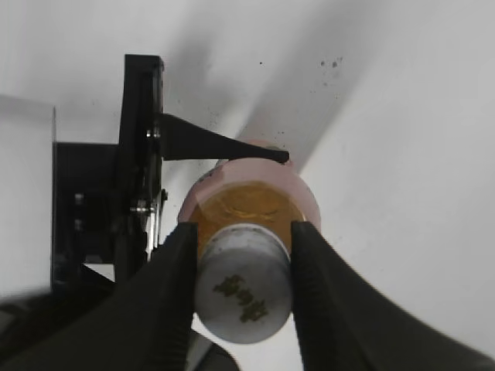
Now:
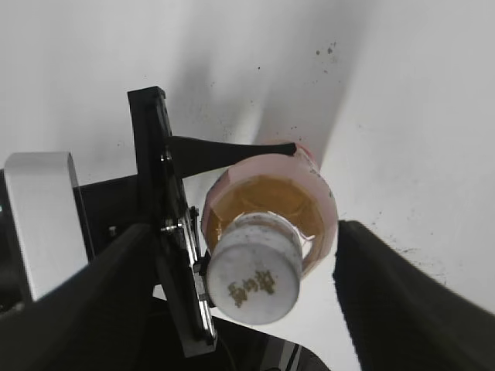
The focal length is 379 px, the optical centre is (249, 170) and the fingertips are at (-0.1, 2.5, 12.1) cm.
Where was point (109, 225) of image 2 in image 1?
[76, 192]
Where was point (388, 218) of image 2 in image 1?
[349, 243]
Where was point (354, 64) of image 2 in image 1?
[354, 84]
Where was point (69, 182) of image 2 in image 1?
[51, 141]
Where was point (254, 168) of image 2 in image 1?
[251, 172]
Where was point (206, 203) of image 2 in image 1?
[189, 195]
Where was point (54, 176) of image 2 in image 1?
[35, 131]
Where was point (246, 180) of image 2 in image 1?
[242, 183]
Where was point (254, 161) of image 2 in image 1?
[250, 163]
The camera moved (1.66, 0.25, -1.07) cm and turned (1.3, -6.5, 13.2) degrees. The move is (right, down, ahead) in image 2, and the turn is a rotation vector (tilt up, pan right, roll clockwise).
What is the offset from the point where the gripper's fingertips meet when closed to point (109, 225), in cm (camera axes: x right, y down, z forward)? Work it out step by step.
In image 1: (76, 192)
Lens distortion: small
Corrected for the turn = (76, 192) rotated by (-1.3, 6.5, -13.2) degrees = (135, 232)
Parallax in x = 135 - 109 = 26 px
Pixels from centre = 135 - 249 = -114 px
Depth = (focal length * move right - pixels from centre * move ahead) / parallax = (379 * 1.66 - (-114) * (-1.07)) / 26 = (629.14 - 121.98) / 26 = 507.16 / 26 = 19.5 cm
Right of the camera = (x - centre x) * depth / focal length = (109 - 249) * 19.5 / 379 = -7.2 cm
Down from the camera = (y - centre y) * depth / focal length = (225 - 170) * 19.5 / 379 = 2.8 cm
From the fingertips = (right, down, depth) - fingertips = (-7.2, 2.8, 19.5) - (-0.1, 2.5, 12.1) = (-7.1, 0.3, 7.4) cm
Between the fingers? no
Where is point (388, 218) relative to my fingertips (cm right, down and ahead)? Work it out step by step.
In image 1: (349, 243)
Lens distortion: small
Corrected for the turn = (349, 243) rotated by (-1.3, 6.5, -13.2) degrees = (413, 224)
Parallax in x = 413 - 388 = 25 px
Pixels from centre = 413 - 249 = 164 px
Depth = (focal length * move right - pixels from centre * move ahead) / parallax = (379 * 1.66 - 164 * (-1.07)) / 25 = (629.14 - (-175.48)) / 25 = 804.62 / 25 = 32.2 cm
Right of the camera = (x - centre x) * depth / focal length = (388 - 249) * 32.2 / 379 = 11.8 cm
Down from the camera = (y - centre y) * depth / focal length = (218 - 170) * 32.2 / 379 = 4.1 cm
From the fingertips = (right, down, depth) - fingertips = (11.8, 4.1, 32.2) - (-0.1, 2.5, 12.1) = (11.9, 1.6, 20.1) cm
Between the fingers? no
